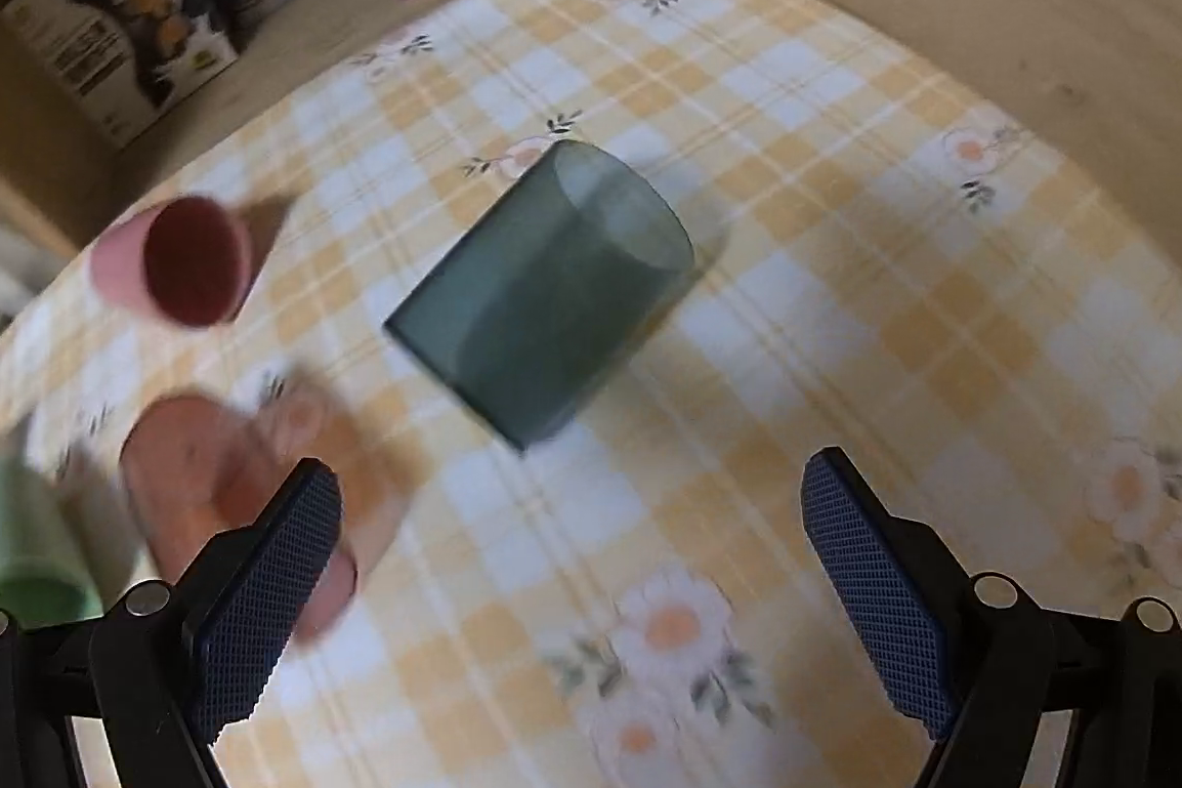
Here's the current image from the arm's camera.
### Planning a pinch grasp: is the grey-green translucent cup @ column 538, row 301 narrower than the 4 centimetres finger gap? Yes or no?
No

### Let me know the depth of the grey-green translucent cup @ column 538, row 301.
About 198 millimetres

